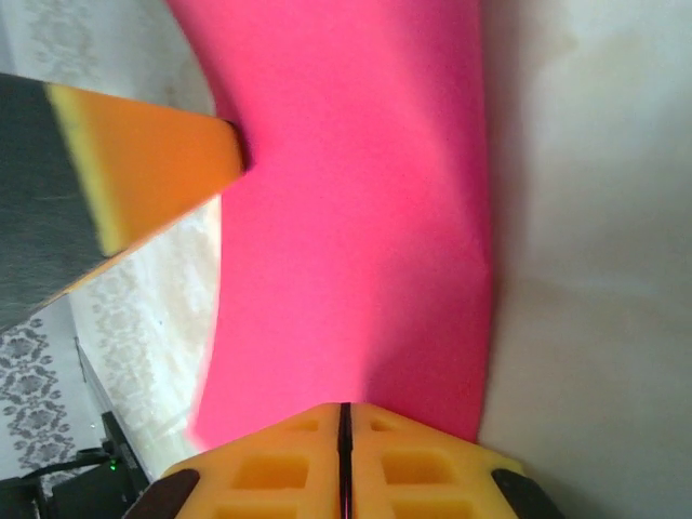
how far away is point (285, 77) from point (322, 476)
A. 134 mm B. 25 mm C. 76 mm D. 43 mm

C

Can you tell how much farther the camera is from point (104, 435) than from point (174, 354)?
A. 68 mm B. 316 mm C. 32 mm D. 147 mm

B

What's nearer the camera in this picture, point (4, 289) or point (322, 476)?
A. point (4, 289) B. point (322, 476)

B

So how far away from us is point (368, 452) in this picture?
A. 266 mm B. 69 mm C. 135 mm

B

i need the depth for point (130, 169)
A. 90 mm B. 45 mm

A

